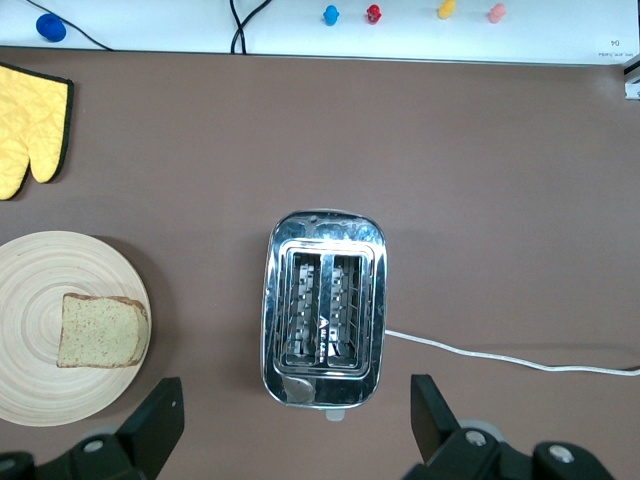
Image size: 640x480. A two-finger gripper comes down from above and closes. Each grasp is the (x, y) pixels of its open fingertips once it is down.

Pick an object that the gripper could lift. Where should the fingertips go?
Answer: [[306, 304], [337, 305]]

